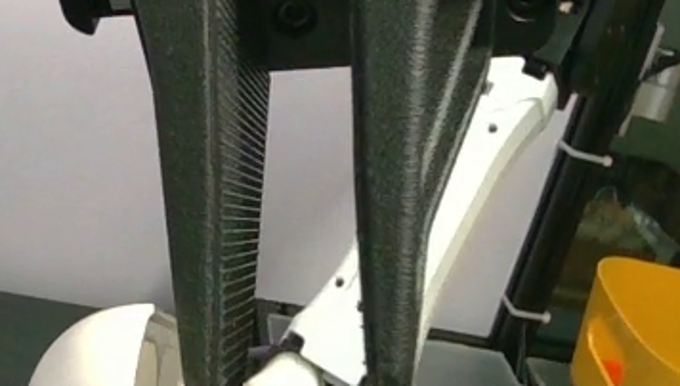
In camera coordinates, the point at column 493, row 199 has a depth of 787 millimetres.
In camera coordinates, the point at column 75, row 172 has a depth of 712 millimetres.
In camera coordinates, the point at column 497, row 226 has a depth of 797 millimetres.
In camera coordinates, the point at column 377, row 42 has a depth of 93 millimetres.
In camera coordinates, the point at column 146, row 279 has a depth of 763 millimetres.
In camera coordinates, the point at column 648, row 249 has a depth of 3178 millimetres.
